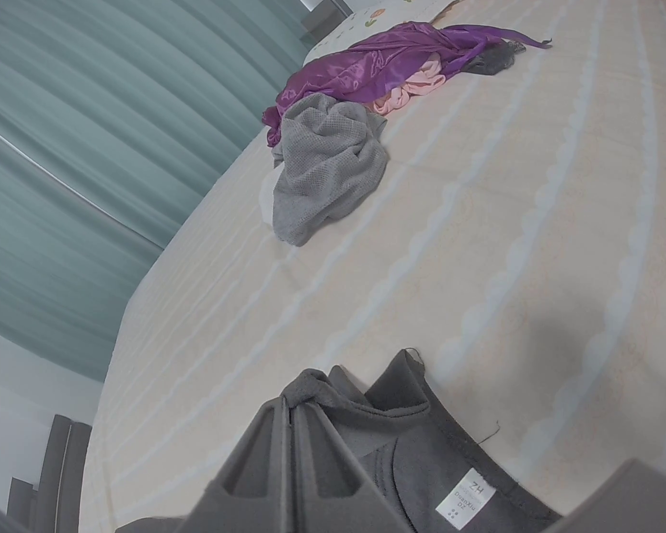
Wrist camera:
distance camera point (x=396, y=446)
roughly 13.2 cm
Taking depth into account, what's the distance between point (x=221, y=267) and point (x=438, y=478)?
roughly 45.6 cm
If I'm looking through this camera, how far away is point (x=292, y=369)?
roughly 22.2 cm
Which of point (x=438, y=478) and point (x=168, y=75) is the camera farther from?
point (x=168, y=75)
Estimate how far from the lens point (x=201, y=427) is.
roughly 24.4 cm
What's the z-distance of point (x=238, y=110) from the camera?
roughly 122.9 cm
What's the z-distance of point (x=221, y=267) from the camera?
roughly 45.1 cm
